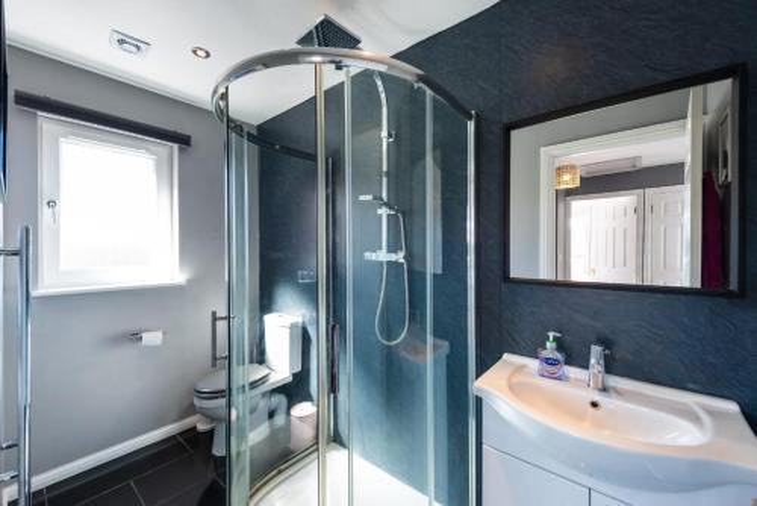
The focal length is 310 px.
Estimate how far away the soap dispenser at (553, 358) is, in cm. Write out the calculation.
Edges: (550, 330), (552, 378)
Physical size ≈ 17.3 cm
Apparent size = √((552 − 550)² + (378 − 330)²) = 48 px
Distance from the camera = focal length × physical size / apparent size = 310 × 17.3 / 48 = 111.7 cm
